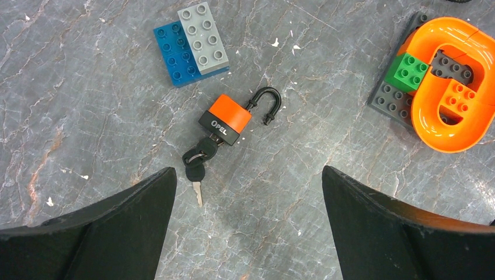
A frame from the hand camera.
What lateral offset separates the key at <195, 172> from the gripper's fingertips?
A. right by 2.4 inches
B. left by 2.4 inches
Answer: B
How far ahead along the tool axis is the key at <195, 172> from the TCP?
A. 5.2 inches
B. 2.9 inches
C. 16.9 inches
D. 9.4 inches
Answer: B
how much further forward from the jaw tips to the small orange padlock at <226, 119>
A. 4.3 inches
B. 7.5 inches
C. 2.5 inches
Answer: A
Sighting down the gripper, is the small orange padlock at <226, 119> within 1.5 inches of that line?
A. Yes
B. No
Answer: B
